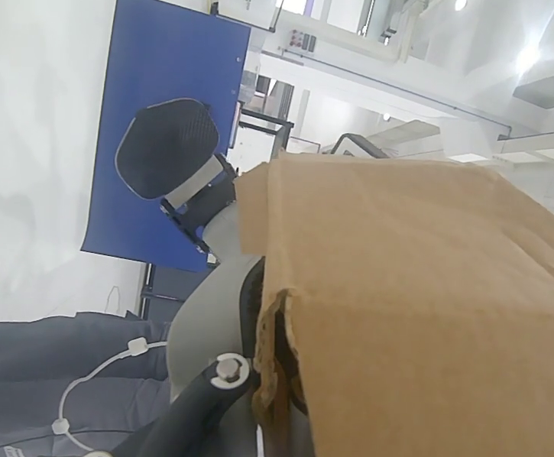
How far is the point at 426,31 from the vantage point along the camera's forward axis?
628.3cm

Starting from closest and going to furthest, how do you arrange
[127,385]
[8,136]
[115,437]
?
1. [8,136]
2. [115,437]
3. [127,385]

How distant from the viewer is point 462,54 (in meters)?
5.812

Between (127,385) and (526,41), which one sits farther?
(526,41)

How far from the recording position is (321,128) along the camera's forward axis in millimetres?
7095

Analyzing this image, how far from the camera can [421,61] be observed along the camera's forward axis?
5632 millimetres

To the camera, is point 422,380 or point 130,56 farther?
point 130,56

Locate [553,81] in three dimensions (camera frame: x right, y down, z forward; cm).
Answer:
(355.0, -189.5, 486.8)

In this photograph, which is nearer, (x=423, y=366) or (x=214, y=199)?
(x=423, y=366)

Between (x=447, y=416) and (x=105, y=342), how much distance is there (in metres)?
0.912

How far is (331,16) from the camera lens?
615.4 cm

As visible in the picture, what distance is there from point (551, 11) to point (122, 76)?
5.831 meters

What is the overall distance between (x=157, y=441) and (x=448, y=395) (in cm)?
5.9

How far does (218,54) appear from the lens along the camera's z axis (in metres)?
0.612

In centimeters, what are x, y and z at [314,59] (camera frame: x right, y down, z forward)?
(54.2, -241.9, 572.6)

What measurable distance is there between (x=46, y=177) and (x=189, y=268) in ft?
0.974

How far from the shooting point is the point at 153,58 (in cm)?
58.6

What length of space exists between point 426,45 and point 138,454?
7355mm

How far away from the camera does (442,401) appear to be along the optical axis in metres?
0.065

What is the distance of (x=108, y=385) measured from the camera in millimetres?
728

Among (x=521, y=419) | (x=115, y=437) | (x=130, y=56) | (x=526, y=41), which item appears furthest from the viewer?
(x=526, y=41)

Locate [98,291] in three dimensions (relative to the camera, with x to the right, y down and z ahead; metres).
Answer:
(-1.339, 0.465, 2.688)

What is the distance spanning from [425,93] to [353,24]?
1.617m
